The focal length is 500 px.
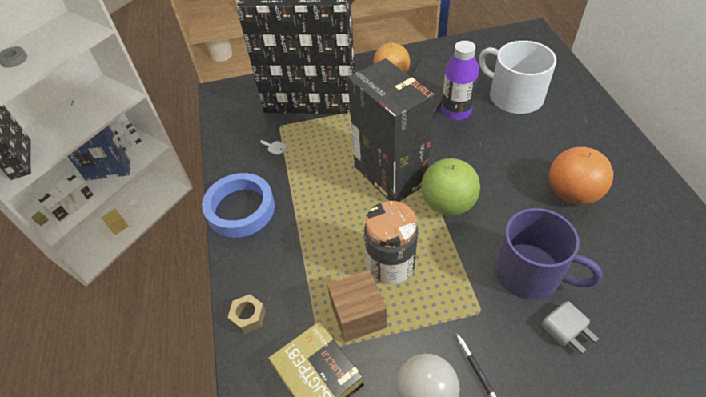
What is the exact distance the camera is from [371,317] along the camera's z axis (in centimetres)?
56.9

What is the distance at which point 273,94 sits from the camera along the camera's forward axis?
827 mm

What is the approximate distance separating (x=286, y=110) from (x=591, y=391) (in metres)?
0.606

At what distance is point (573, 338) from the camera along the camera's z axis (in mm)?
572

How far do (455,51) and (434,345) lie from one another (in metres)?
0.429

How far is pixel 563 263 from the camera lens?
55.8 cm

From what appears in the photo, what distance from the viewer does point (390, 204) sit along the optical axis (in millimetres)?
596

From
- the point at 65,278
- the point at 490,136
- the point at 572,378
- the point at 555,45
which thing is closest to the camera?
the point at 572,378

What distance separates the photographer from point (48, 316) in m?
1.684

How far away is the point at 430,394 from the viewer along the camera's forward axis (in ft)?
1.624

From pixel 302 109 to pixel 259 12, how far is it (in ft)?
0.607

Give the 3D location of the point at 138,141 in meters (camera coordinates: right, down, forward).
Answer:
(-0.786, -0.210, 1.821)

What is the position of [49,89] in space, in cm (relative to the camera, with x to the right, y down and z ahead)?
(-96.0, -34.5, 156.9)

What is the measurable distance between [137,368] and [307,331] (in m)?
1.218

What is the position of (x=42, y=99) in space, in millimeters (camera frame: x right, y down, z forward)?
(-980, -311, 1563)

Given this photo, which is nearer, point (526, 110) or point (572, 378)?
point (572, 378)

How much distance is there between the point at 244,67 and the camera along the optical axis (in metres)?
1.878

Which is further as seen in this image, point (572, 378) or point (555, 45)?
point (555, 45)

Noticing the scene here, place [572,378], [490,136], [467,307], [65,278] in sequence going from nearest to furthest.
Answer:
[572,378], [467,307], [490,136], [65,278]

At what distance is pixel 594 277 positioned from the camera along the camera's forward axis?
0.578m

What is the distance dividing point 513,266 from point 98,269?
5.355 ft

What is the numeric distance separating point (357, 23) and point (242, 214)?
1.495 m
